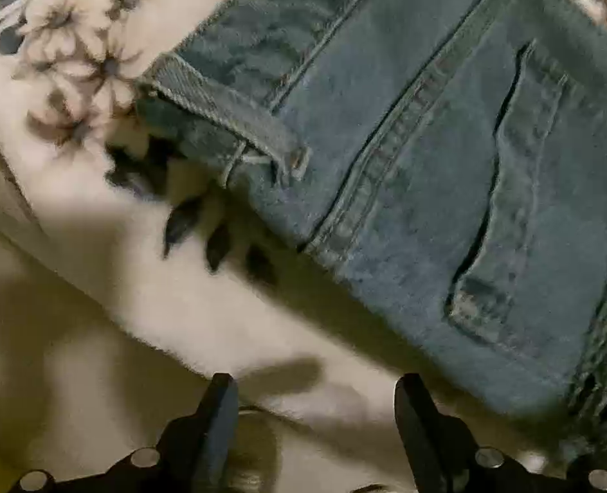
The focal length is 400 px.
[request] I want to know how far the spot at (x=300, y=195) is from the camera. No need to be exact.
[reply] 140 mm
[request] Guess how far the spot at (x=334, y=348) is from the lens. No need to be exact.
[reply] 205 mm
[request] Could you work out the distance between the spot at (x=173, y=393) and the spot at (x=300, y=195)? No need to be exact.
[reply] 482 mm
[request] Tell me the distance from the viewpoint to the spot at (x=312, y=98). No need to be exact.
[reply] 150 mm
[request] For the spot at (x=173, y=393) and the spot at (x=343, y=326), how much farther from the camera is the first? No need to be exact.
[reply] 319 mm
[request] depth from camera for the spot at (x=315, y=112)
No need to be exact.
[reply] 149 mm
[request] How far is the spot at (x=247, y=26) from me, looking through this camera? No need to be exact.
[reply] 147 mm
